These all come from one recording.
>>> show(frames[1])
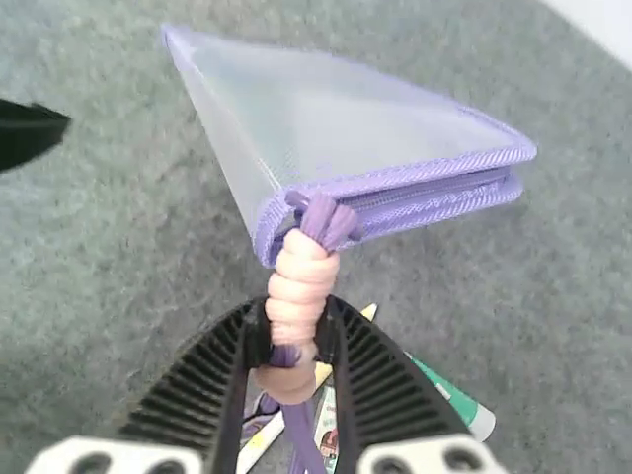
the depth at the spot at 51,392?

Depth: 26.3 cm.

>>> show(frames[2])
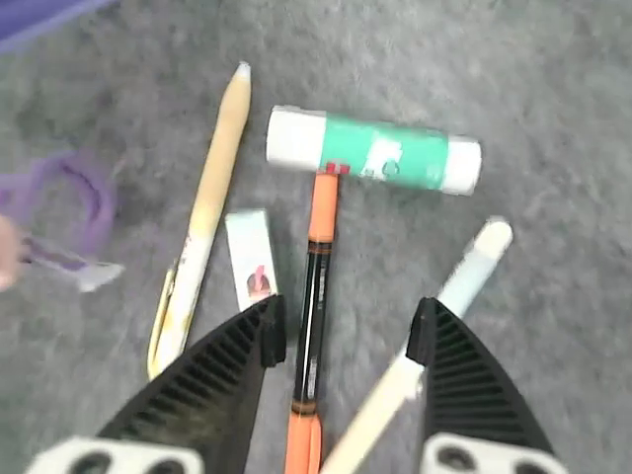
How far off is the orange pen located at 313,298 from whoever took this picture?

I'd estimate 18.6 cm.

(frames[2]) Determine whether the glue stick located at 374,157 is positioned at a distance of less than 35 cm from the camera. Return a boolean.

True

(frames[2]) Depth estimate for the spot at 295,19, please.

Close to 18.5 cm.

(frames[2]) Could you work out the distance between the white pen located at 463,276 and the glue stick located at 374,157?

Somewhere around 6.2 cm.

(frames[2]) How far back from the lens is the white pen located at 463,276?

Around 18.5 cm.

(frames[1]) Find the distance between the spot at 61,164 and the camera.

Somewhere near 31.5 cm.

